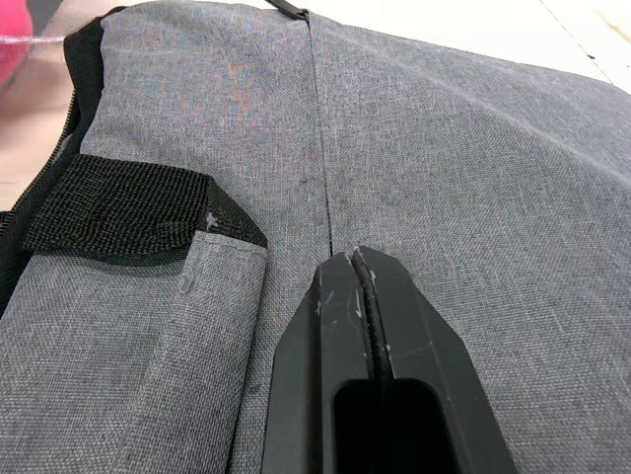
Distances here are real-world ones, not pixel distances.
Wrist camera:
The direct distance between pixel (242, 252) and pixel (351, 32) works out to 11.1 cm.
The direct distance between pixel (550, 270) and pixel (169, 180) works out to 10.4 cm.
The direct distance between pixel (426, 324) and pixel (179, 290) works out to 5.5 cm.
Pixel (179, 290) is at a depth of 8.9 cm.
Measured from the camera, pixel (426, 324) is 6.4 cm away.
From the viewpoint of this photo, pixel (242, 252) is 9.9 cm away.
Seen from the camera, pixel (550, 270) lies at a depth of 9.5 cm.
